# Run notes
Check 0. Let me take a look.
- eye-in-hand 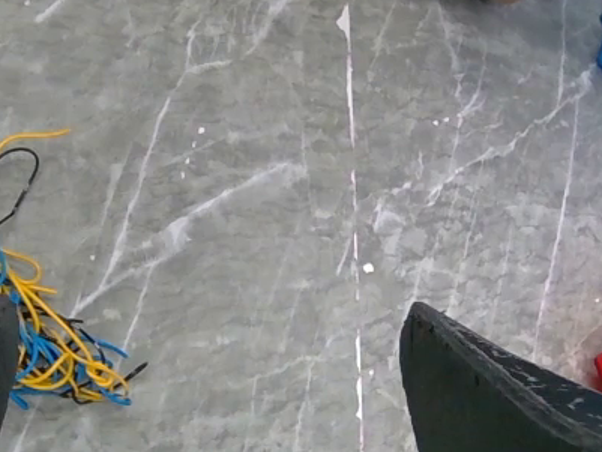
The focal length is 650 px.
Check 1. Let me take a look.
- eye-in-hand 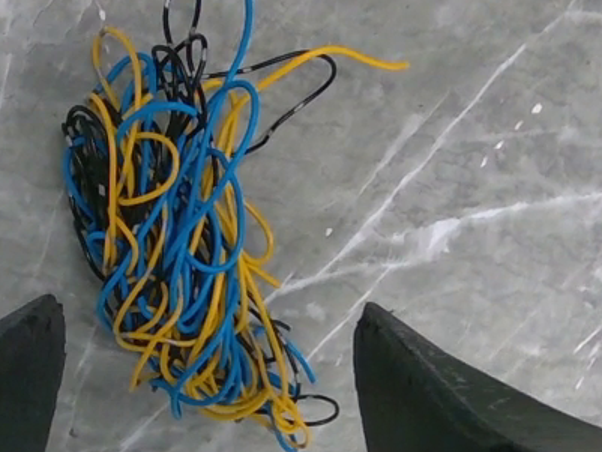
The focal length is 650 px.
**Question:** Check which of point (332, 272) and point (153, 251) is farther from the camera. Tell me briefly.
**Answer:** Farther: point (332, 272)

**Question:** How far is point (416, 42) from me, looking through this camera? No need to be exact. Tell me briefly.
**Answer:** About 22 centimeters from the camera.

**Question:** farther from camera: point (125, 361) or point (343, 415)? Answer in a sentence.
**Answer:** I'd go with point (343, 415).

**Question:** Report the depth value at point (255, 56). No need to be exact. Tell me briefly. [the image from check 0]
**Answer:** 39 centimeters from the camera.

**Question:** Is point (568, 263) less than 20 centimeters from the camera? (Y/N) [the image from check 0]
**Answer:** N

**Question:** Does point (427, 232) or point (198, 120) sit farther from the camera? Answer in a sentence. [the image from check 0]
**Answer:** My answer is point (427, 232).

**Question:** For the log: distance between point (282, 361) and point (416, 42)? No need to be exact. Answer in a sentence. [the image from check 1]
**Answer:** My estimate is 12 centimeters.

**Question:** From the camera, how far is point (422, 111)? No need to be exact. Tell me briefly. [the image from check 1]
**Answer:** Roughly 23 centimeters from the viewpoint.

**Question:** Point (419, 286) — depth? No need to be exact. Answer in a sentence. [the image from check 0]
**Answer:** It's about 41 centimeters away.

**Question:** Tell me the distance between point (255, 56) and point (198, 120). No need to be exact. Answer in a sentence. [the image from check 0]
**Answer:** It comes to 6 centimeters.

